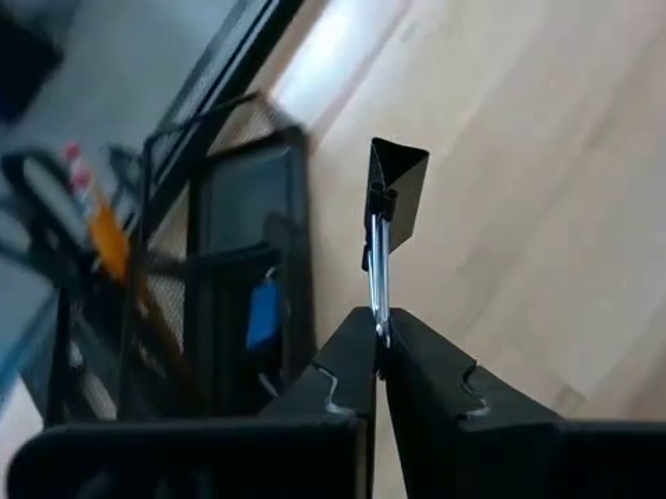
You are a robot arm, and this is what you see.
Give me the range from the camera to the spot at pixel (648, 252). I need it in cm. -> 21
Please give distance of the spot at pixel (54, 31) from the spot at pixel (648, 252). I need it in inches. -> 118
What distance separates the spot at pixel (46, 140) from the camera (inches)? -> 88
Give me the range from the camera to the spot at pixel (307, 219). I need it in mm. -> 307
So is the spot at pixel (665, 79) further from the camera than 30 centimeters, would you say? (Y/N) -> N
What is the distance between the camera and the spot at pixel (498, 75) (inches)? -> 11
